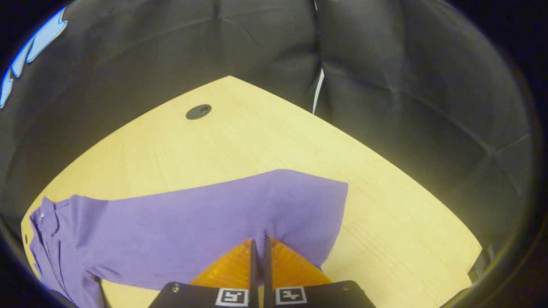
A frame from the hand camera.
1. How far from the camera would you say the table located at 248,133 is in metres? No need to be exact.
0.27 meters
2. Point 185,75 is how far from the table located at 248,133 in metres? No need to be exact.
0.31 meters
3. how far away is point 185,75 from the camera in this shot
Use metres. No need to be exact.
0.40 meters
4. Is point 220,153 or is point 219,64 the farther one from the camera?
Point 219,64
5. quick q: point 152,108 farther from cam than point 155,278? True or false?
True
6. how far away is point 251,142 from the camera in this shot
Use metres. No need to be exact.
0.26 meters
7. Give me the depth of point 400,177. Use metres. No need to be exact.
0.19 meters
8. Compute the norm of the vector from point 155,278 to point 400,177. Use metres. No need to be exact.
0.31 meters
